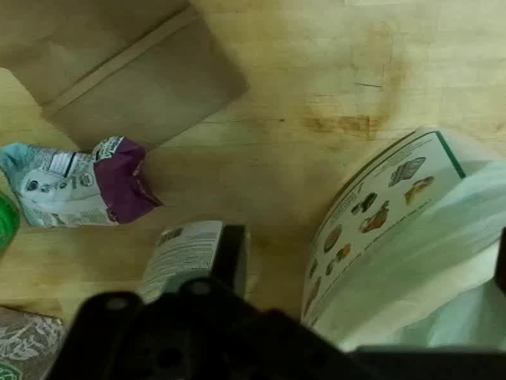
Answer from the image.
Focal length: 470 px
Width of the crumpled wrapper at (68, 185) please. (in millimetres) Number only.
66
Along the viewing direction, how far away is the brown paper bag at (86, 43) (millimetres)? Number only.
383
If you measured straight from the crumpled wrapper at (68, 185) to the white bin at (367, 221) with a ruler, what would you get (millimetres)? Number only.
249
